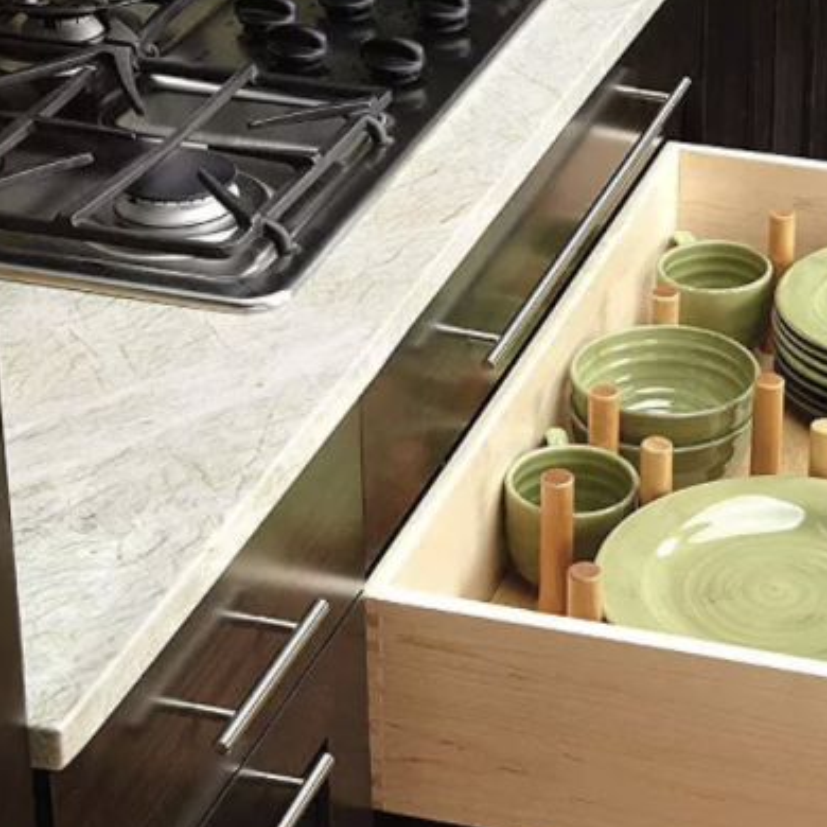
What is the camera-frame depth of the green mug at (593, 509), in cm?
188.5
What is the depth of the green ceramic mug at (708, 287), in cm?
218.4
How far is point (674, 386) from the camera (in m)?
2.055
